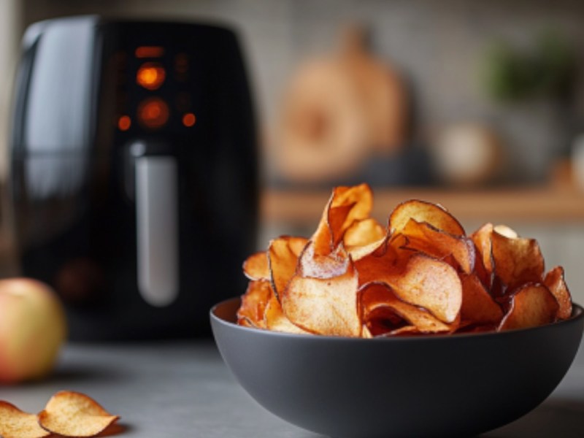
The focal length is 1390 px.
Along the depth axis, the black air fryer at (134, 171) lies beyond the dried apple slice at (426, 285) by 0.39m.
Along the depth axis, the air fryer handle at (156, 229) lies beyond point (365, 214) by 0.26m.
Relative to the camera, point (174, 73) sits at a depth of 1.24m.
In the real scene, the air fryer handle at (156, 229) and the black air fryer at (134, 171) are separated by 0.05m, point to point.
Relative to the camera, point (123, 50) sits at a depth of 1.23m.
